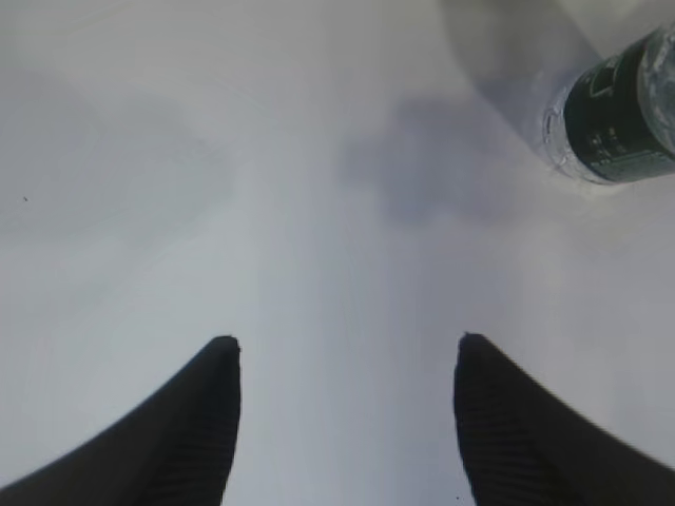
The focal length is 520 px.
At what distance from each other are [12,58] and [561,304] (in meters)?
0.298

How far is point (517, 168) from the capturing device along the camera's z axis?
271 millimetres

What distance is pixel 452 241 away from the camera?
0.268 metres

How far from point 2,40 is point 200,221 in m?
0.126

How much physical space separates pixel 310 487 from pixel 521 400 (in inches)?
8.10

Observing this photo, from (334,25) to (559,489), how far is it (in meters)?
0.240

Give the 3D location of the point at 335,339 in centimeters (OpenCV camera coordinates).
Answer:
(-0.1, 5.3, 26.3)

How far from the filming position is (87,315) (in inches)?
9.95

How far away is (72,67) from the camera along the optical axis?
251 millimetres

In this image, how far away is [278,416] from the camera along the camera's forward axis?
0.261m

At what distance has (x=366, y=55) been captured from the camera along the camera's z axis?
26.3cm

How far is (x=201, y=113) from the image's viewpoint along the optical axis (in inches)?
10.09

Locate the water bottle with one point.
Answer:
[617,117]

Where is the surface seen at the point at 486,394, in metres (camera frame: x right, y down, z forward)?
(0.027, 0.029, 0.096)

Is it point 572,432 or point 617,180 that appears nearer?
point 572,432

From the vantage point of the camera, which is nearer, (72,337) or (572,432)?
(572,432)

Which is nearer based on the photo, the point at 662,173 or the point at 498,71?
the point at 662,173

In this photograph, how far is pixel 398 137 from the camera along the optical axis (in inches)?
10.44
